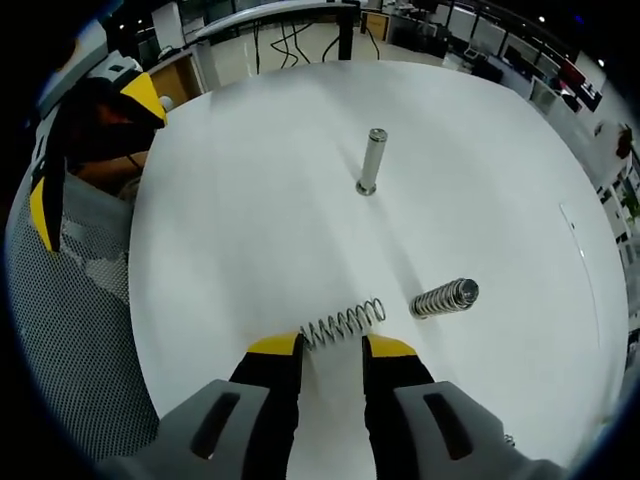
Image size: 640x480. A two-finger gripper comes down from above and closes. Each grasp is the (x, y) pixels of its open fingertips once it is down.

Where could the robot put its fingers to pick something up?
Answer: [[349, 161], [392, 167]]

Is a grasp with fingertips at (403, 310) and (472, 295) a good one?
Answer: Yes

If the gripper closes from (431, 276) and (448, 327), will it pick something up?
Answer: Yes

